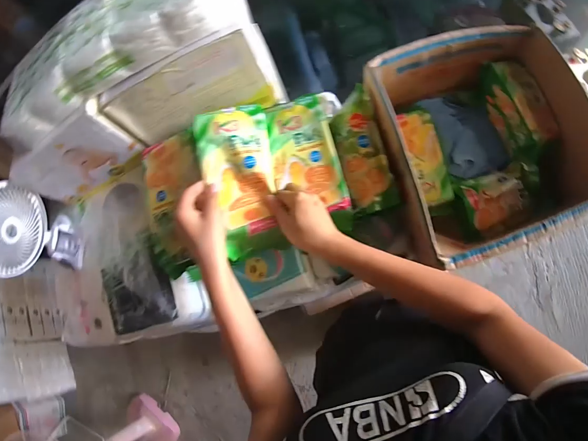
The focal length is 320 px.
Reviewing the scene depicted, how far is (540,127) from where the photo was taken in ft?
1.724

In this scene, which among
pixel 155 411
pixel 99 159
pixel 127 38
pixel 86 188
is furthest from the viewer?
pixel 155 411

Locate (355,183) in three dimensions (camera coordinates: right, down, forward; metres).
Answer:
(0.101, -0.062, 0.526)

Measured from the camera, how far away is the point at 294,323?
1.292 meters

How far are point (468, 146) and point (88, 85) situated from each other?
754 millimetres

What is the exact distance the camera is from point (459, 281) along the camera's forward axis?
0.336m

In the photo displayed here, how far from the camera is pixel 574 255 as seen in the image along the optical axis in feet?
3.643

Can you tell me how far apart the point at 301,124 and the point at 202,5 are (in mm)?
263

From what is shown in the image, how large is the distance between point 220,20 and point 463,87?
0.596 metres

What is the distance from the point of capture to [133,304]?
52.7 centimetres

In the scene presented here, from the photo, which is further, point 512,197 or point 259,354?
point 512,197

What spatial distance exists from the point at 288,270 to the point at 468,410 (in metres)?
0.442

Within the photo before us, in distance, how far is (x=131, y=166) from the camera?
56.5 cm

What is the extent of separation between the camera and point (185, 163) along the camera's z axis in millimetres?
522

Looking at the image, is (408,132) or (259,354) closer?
(259,354)

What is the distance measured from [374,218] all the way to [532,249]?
1.089m

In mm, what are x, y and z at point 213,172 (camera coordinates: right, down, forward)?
(-114, -67, 446)

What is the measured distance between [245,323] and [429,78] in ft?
1.964

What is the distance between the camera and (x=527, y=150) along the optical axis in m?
0.574

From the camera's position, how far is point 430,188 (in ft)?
2.055

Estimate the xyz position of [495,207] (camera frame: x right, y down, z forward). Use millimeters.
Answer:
(428, -26, 594)

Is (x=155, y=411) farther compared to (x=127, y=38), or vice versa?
(x=155, y=411)

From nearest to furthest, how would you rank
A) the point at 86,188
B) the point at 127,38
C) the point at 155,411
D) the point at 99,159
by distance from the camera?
1. the point at 127,38
2. the point at 99,159
3. the point at 86,188
4. the point at 155,411
